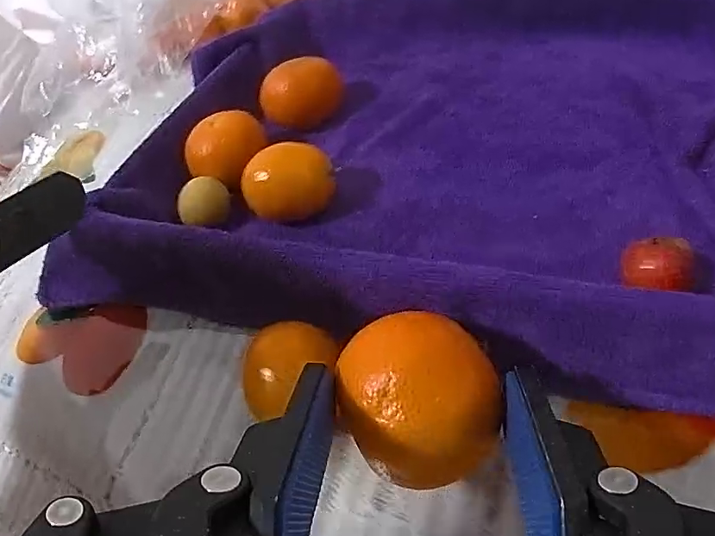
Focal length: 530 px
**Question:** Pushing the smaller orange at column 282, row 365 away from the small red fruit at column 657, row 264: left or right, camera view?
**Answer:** left

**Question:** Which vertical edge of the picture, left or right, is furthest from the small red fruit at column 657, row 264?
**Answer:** left

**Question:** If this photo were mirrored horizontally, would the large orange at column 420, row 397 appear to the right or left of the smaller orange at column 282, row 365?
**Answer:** left

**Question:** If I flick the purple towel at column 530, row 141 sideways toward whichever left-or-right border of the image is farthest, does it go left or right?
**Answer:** left

